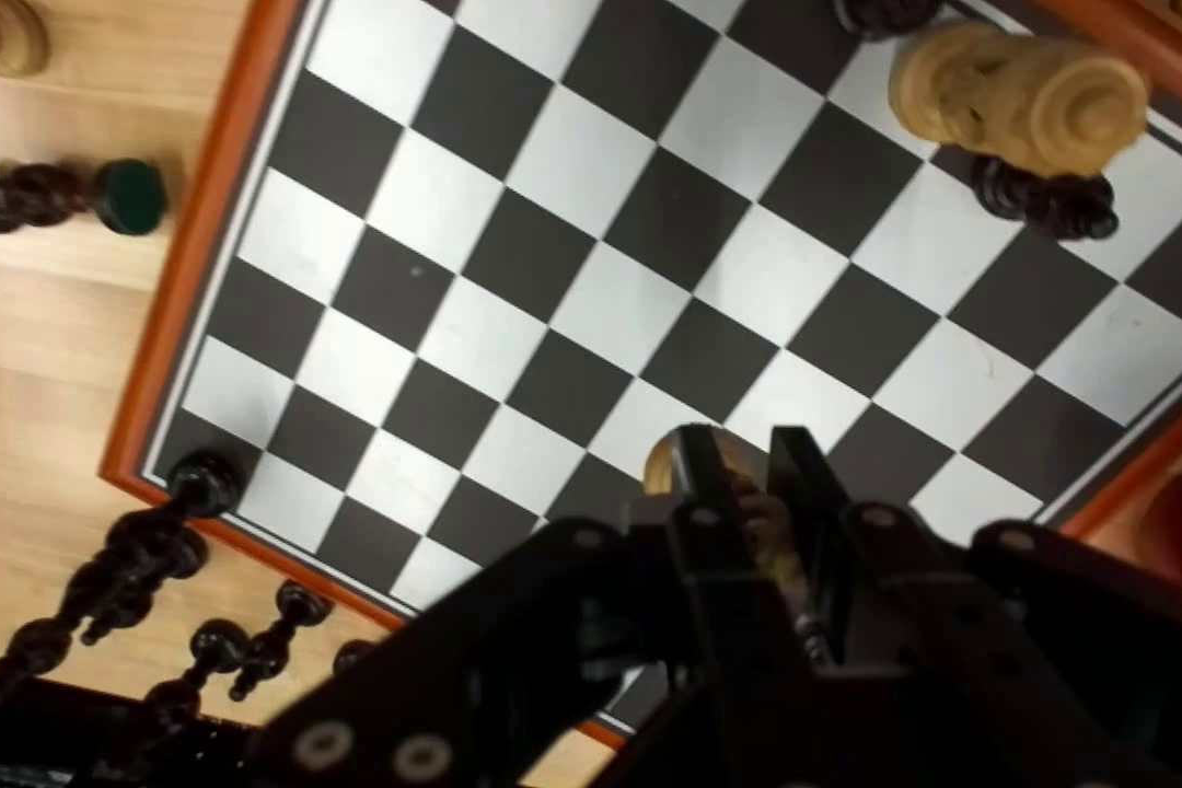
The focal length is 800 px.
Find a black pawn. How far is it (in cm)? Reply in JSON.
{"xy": [302, 609], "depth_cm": 39.1}
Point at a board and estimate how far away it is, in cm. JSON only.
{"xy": [599, 231], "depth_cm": 28.8}
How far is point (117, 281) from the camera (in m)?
0.345
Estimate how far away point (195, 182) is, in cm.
30.8
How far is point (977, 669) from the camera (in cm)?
8.6
